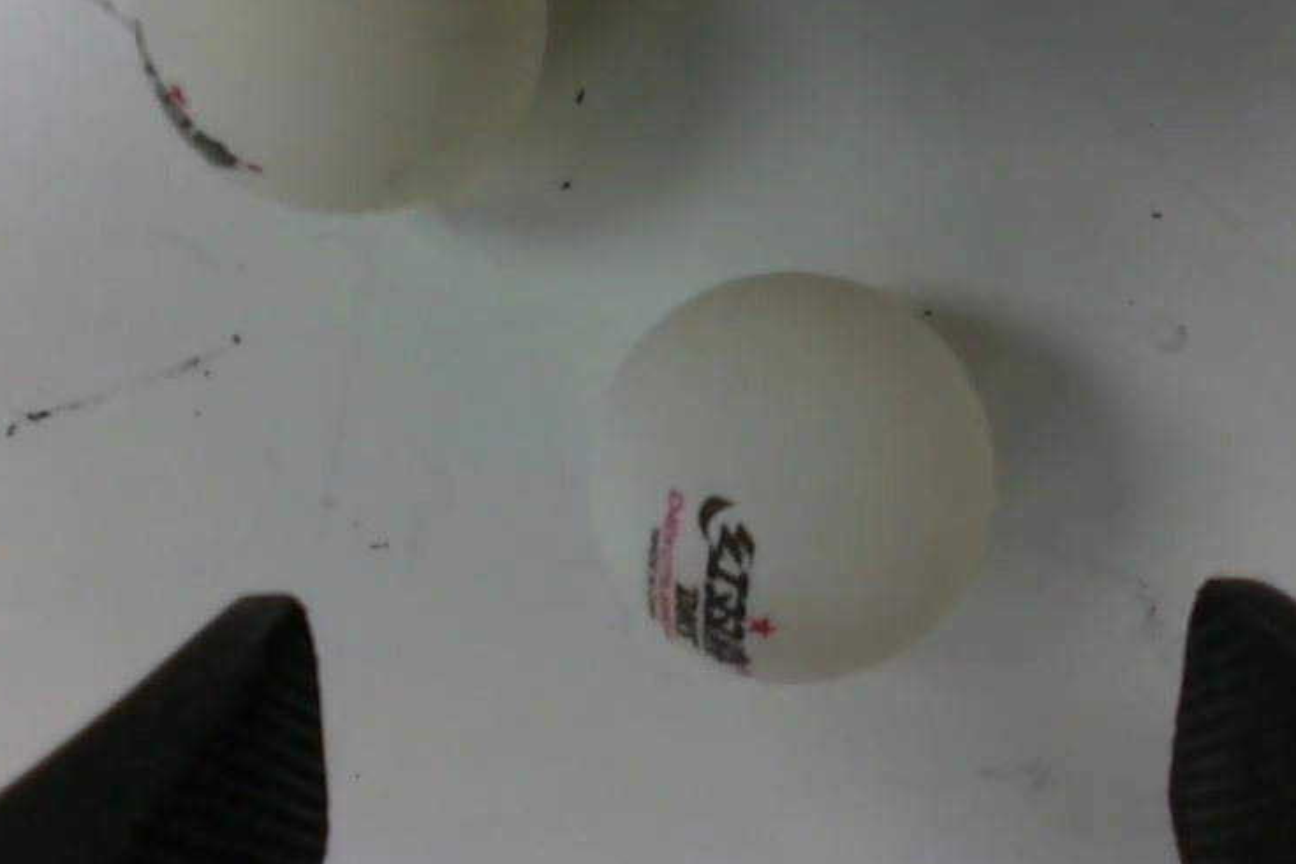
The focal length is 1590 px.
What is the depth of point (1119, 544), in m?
0.178
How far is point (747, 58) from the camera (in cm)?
17.9
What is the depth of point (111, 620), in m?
0.190
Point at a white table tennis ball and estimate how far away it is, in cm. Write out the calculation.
Pixel: (793, 442)
Endpoints: (792, 275), (792, 681)
Size in the image = 681 - 275 = 406 px
Physical size ≈ 3.9 cm
Distance from the camera = focal length * physical size / size in the image = 1590 * 3.9 / 406 = 15.3 cm
